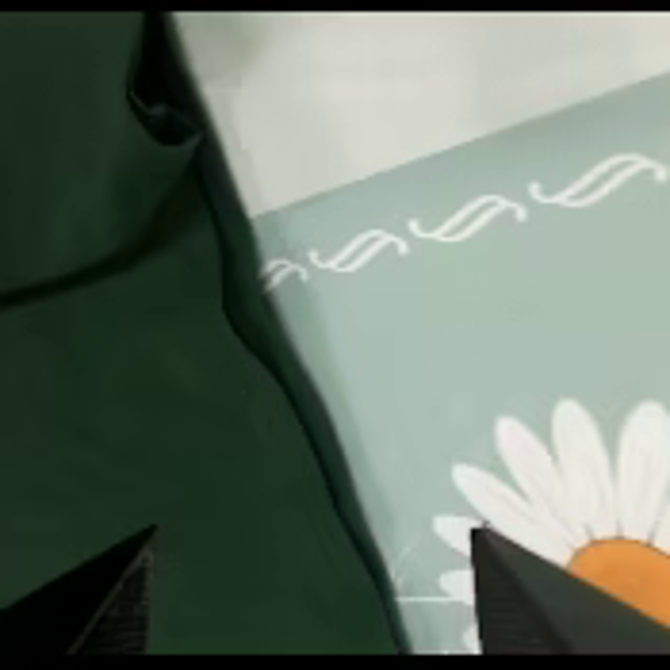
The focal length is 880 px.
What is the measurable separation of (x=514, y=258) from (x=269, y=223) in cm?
7.9

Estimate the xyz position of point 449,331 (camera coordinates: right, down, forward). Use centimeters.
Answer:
(3.4, -0.1, 26.0)

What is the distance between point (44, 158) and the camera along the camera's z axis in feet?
0.970

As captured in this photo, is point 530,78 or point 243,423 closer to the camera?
point 530,78

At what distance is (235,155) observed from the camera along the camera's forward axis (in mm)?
273

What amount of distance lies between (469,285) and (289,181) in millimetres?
63

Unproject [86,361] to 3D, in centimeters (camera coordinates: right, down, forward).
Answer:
(-9.4, 1.0, 32.8)

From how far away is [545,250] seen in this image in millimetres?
237

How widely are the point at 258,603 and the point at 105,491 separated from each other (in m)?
0.074

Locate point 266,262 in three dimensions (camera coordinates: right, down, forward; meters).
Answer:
(-0.022, -0.023, 0.282)

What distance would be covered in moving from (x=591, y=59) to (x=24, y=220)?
0.195 metres

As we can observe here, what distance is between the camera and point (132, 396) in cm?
32.8

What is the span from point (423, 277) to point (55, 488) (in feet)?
0.570

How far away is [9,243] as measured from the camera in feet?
1.026

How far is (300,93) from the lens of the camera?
0.254 meters

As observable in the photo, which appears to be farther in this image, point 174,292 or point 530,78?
point 174,292

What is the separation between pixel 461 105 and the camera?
0.234 meters

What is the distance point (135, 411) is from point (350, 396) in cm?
9.1

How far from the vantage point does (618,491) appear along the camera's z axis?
0.253 metres

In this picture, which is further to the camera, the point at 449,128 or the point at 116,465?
the point at 116,465

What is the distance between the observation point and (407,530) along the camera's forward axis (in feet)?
0.973
